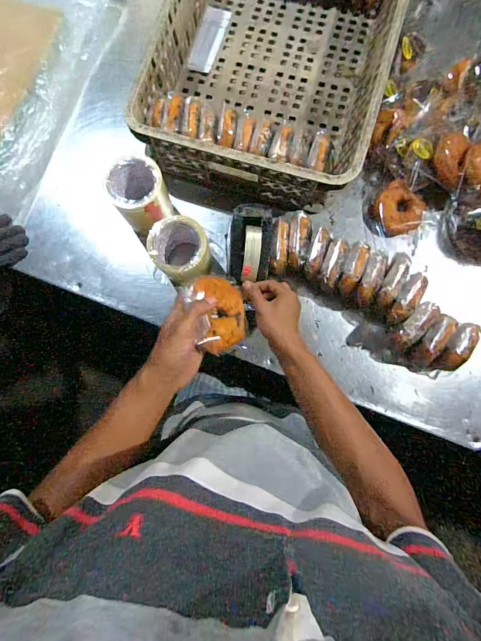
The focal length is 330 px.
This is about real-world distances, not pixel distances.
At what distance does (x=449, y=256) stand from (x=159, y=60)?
674 millimetres

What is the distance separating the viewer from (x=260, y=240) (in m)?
0.539

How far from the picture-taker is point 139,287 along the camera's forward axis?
657 millimetres

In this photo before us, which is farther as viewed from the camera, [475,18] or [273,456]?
[475,18]

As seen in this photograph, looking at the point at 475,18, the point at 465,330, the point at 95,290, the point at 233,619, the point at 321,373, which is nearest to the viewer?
the point at 233,619

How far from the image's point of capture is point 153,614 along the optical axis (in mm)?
193

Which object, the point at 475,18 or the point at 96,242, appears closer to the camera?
the point at 96,242

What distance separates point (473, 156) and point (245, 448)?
2.039ft

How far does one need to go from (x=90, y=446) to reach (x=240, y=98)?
27.92 inches

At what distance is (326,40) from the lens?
0.684m

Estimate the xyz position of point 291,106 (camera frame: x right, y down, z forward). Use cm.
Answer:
(10.6, -46.1, 67.6)

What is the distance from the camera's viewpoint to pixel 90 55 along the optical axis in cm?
66.0

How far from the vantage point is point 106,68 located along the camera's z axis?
2.218 feet

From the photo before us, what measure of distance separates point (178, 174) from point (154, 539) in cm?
63.4

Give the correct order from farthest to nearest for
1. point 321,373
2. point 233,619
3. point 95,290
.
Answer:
point 95,290, point 321,373, point 233,619

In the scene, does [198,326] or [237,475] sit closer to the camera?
[237,475]

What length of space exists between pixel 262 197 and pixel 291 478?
514 millimetres

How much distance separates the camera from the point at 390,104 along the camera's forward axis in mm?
650

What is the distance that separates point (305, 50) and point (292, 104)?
0.137 meters

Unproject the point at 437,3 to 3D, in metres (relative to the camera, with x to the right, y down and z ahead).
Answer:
(0.453, -0.733, 0.726)

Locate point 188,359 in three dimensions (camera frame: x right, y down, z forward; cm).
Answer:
(-6.6, 4.6, 41.3)

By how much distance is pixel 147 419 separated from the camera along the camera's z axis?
40.0cm

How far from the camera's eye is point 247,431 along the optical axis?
401 mm
